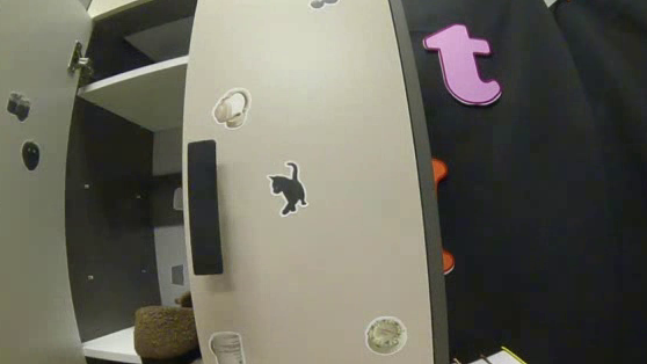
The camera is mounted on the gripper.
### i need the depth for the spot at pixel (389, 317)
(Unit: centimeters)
34.4

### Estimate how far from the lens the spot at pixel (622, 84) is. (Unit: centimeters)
69.6

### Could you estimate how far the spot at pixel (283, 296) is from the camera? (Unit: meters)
0.358

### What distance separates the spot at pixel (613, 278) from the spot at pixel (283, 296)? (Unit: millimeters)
842

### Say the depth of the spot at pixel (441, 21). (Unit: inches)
35.9

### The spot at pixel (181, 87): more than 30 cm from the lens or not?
yes

